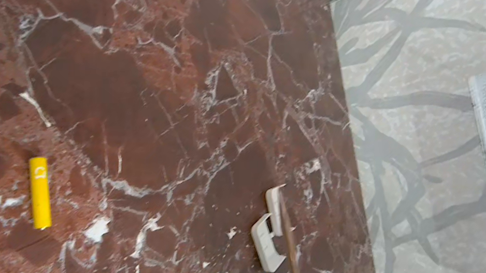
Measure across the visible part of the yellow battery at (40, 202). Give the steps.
Real span ≈ 4.3 cm
Edge pixels: (38, 157), (42, 228)
Span in pixels = √((42 - 38)² + (228 - 157)²) = 71 px
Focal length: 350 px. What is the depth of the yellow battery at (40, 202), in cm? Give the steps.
Distance = focal length × real span / span in pixels = 350 × 4.3 / 71 = 21.2 cm
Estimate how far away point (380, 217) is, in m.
0.696
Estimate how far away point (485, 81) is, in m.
0.510
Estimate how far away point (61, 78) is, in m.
0.258
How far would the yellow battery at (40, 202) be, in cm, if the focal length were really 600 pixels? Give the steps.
Distance = focal length × real span / span in pixels = 600 × 4.3 / 71 = 36.3 cm
